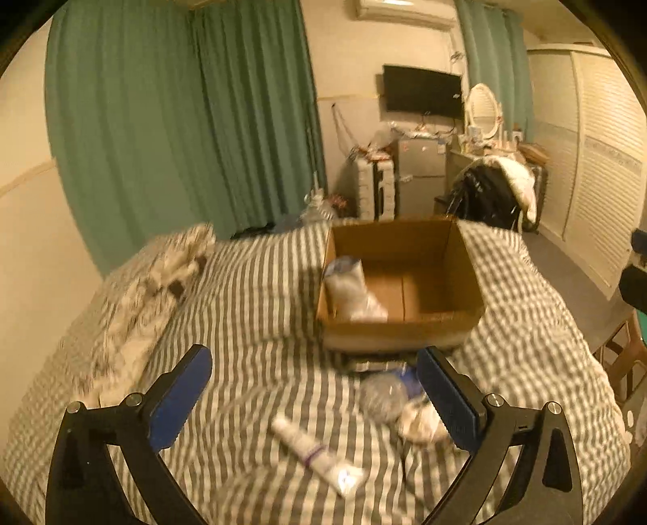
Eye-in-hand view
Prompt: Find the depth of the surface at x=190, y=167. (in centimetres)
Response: Approx. 144.1 centimetres.

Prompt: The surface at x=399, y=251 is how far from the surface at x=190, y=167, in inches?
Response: Approx. 62.5 inches.

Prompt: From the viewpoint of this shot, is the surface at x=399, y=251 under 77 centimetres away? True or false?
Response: True.

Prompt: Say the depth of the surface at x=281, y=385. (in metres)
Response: Approx. 0.310 metres.

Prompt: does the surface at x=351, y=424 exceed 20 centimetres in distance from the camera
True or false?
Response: True.

